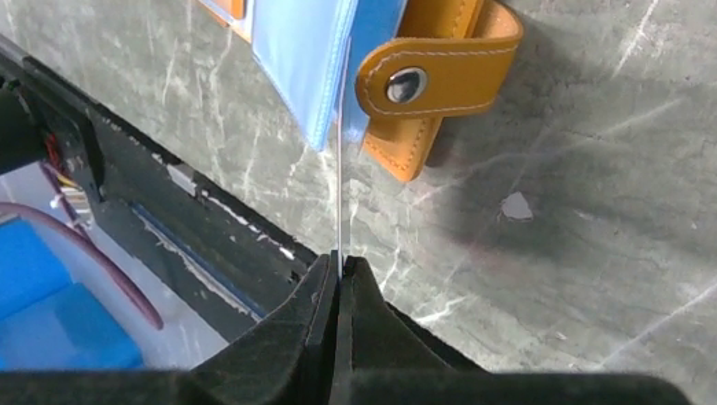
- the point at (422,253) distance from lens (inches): 8
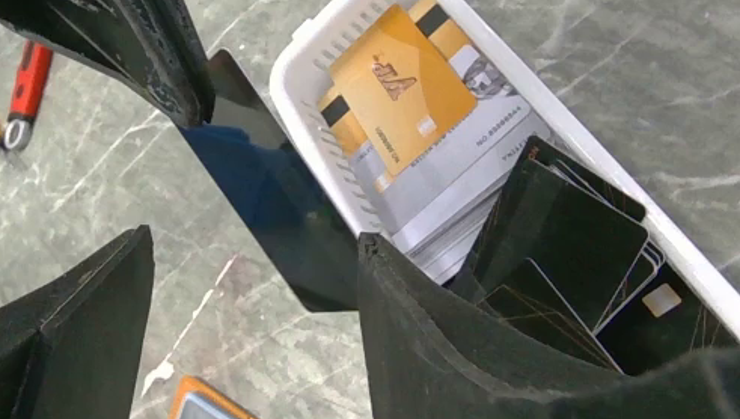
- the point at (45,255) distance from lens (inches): 20
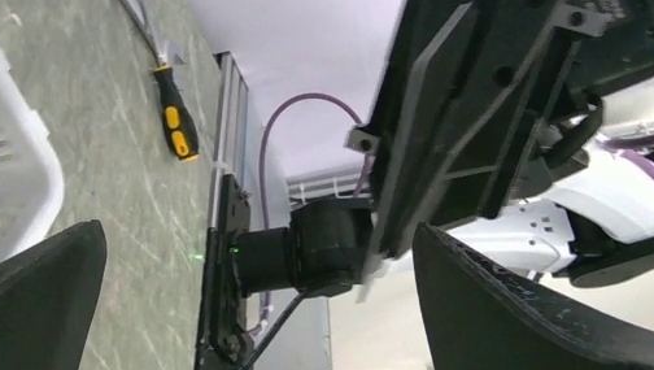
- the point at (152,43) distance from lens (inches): 19
